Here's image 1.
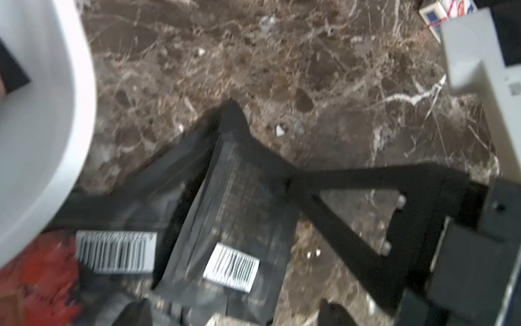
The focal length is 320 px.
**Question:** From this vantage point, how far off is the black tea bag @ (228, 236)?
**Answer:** Roughly 17.7 centimetres from the viewpoint.

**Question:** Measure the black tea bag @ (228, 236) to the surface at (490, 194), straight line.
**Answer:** Around 11.7 centimetres, point to point.

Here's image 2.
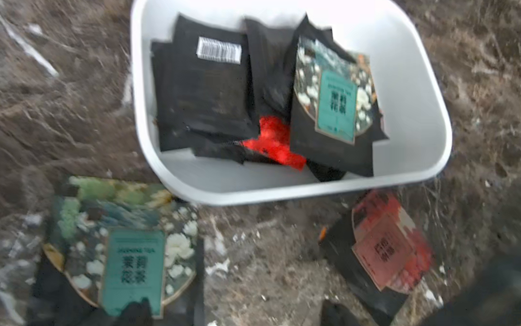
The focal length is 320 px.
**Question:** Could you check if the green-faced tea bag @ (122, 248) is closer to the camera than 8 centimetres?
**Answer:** Nope

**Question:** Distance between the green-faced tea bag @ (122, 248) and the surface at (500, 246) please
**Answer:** Just about 35.3 centimetres.

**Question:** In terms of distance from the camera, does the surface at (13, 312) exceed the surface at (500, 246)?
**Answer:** Nope

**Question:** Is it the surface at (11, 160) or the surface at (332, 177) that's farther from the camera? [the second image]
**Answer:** Farther: the surface at (332, 177)

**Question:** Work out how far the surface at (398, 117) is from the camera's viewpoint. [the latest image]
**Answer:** I'd say 30.0 centimetres.

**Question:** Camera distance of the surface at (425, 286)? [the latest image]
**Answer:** Approximately 30.0 centimetres.

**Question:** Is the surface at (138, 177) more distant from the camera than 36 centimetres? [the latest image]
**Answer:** Nope

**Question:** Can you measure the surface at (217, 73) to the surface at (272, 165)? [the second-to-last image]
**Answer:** Just about 6.1 centimetres.

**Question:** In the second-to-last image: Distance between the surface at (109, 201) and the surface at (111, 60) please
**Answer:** 6.5 centimetres or so.

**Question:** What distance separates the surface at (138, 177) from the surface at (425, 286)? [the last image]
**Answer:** About 25.8 centimetres.

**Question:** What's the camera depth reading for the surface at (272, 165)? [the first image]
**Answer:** I'd estimate 19.4 centimetres.

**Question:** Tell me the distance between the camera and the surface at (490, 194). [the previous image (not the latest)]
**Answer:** It's roughly 12.3 centimetres from the lens.

